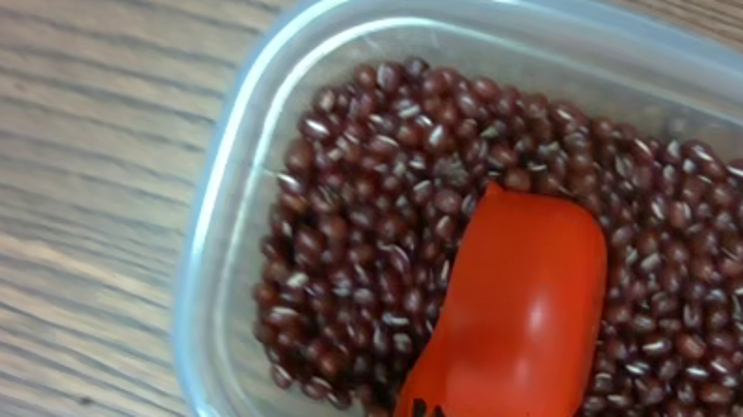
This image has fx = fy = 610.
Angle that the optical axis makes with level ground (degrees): 88 degrees
